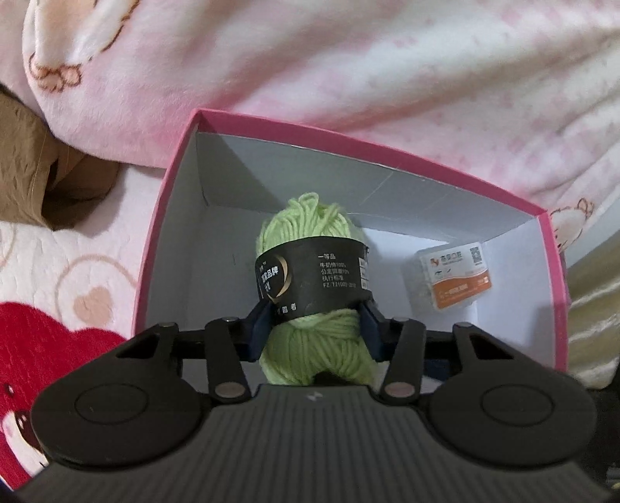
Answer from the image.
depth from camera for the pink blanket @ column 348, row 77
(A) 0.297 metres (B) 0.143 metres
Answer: (B)
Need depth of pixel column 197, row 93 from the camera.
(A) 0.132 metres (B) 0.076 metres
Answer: (A)
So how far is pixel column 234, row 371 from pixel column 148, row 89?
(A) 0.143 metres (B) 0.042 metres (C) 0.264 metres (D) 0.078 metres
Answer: (A)
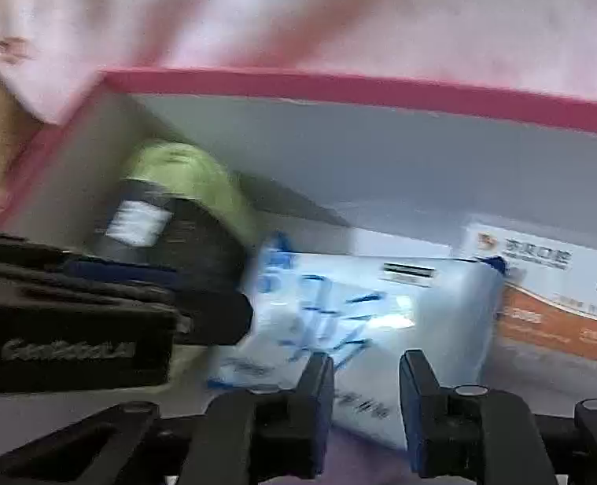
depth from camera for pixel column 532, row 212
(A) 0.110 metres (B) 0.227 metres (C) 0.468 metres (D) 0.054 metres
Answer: (B)
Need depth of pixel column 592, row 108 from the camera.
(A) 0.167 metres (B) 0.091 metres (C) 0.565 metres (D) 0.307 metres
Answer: (A)
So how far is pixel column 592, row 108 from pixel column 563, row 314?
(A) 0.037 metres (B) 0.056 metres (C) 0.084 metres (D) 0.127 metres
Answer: (C)
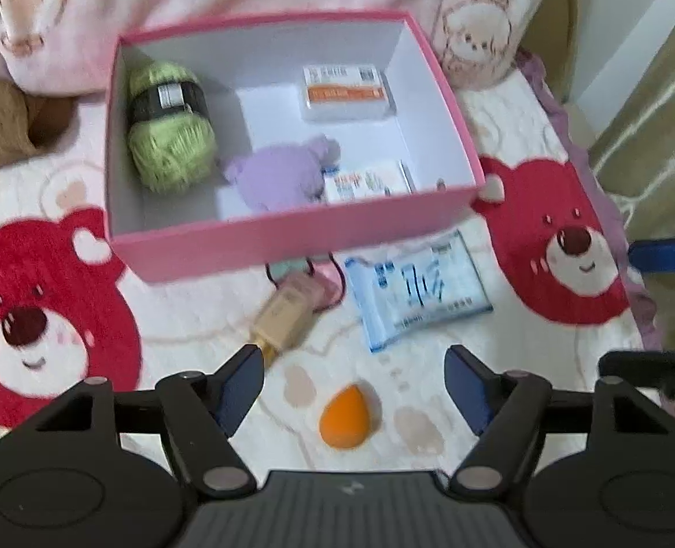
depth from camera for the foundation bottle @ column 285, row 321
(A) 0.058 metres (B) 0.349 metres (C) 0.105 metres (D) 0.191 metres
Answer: (B)
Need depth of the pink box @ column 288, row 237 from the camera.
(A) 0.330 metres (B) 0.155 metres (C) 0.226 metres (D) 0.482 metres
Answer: (A)
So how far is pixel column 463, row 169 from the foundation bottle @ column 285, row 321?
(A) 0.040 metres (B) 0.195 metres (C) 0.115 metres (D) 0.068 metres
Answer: (B)
